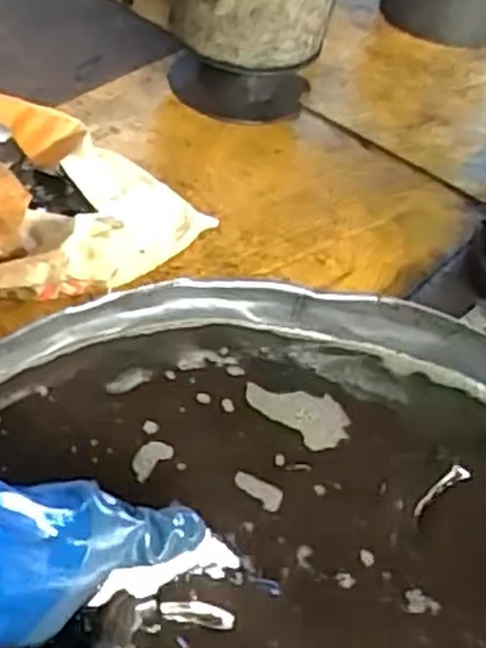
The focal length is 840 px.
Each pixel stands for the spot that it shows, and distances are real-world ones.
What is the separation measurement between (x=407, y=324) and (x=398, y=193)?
77.3 centimetres

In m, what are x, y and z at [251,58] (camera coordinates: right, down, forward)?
(0.012, -0.439, 1.405)

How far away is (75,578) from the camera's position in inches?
16.33

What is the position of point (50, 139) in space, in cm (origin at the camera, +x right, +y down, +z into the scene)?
(-30.5, -29.1, 131.3)

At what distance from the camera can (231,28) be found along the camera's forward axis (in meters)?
1.38

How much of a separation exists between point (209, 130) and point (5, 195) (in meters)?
0.55

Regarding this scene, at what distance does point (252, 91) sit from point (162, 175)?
0.914 ft

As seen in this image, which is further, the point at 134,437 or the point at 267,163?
the point at 267,163

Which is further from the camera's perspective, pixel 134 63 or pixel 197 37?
pixel 134 63

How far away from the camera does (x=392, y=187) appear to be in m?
1.37

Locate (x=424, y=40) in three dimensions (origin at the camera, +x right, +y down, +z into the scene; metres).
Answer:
(0.368, -0.581, 1.776)

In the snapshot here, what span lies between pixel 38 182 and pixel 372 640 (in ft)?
3.24

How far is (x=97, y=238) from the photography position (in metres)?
1.07

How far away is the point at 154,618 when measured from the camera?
0.46 m

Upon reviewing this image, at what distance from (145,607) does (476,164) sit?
117.8cm

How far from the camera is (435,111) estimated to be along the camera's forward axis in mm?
1594

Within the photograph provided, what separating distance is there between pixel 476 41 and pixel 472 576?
1.45 meters

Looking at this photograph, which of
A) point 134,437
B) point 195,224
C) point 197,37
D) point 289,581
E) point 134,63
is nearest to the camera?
point 289,581

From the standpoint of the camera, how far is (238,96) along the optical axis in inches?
60.21

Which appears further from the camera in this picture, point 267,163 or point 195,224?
point 267,163

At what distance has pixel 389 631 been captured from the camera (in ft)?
1.60

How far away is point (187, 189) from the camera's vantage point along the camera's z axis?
1350mm

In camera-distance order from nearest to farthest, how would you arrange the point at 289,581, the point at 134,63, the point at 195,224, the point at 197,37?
1. the point at 289,581
2. the point at 195,224
3. the point at 197,37
4. the point at 134,63
